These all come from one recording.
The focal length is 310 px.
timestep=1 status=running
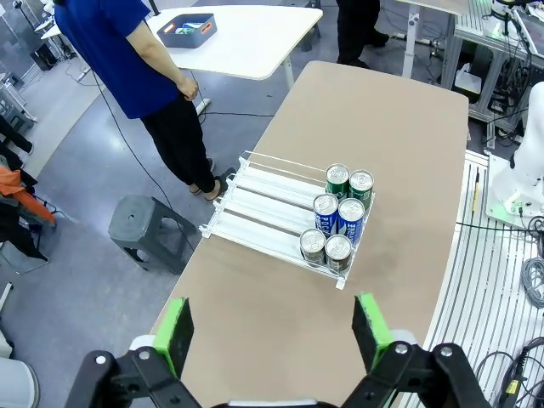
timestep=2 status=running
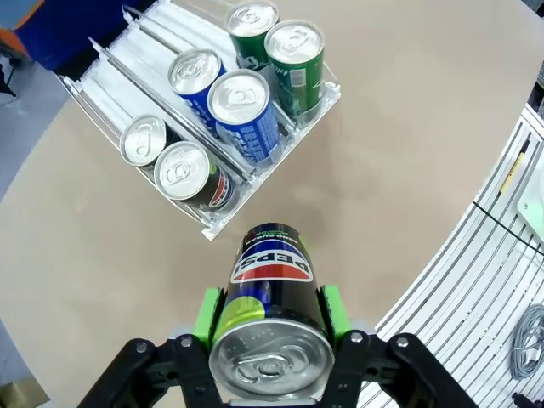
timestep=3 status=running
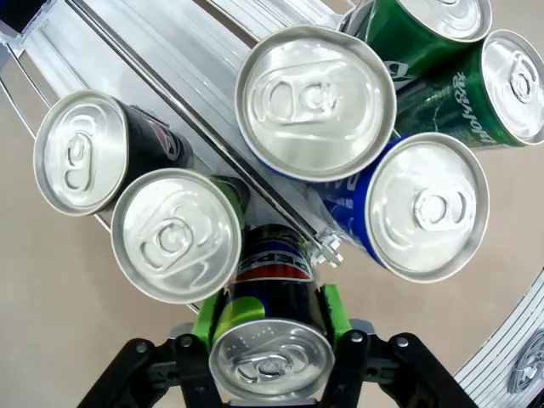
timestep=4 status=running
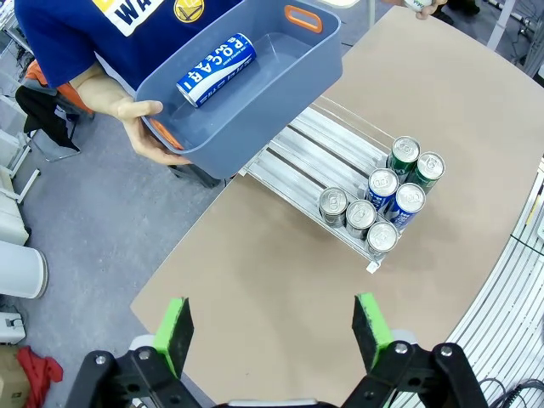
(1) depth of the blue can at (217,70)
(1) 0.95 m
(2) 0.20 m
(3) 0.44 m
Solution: (3) 0.44 m
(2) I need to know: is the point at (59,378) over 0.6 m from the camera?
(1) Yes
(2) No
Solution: (1) Yes
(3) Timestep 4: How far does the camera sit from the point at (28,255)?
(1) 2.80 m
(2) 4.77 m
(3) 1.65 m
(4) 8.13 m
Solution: (3) 1.65 m
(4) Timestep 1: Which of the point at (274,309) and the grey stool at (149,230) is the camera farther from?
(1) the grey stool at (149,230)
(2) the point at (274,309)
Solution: (1) the grey stool at (149,230)
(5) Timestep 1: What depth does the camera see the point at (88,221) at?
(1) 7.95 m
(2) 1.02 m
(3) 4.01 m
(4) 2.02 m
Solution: (4) 2.02 m
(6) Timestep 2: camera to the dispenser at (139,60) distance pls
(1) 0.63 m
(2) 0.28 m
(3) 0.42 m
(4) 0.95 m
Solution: (3) 0.42 m
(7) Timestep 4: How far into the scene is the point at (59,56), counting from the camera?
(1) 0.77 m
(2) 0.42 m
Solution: (2) 0.42 m
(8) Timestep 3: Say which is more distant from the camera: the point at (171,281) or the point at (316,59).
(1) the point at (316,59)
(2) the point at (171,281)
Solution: (2) the point at (171,281)
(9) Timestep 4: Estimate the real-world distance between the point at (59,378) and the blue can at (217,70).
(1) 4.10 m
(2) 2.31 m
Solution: (2) 2.31 m
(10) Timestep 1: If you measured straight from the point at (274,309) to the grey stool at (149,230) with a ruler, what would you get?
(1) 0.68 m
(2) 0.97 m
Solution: (2) 0.97 m
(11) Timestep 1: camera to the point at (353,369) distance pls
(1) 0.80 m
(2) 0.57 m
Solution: (2) 0.57 m
